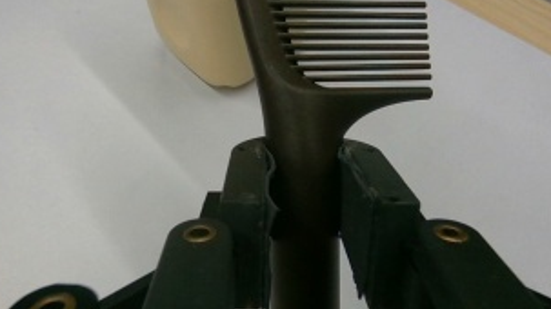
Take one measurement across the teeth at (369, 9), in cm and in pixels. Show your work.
Actual size: about 3.6 cm
Edges: (271, 9), (424, 9)
Size in the image = 424 - 271 = 153 px
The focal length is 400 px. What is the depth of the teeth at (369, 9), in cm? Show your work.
Distance from the camera = focal length * actual size / size in the image = 400 * 3.6 / 153 = 9.4 cm
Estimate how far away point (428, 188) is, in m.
0.217
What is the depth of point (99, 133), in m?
0.238
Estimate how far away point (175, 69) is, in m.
0.268
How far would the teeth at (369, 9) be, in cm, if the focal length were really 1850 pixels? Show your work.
Distance from the camera = focal length * actual size / size in the image = 1850 * 3.6 / 153 = 43.5 cm
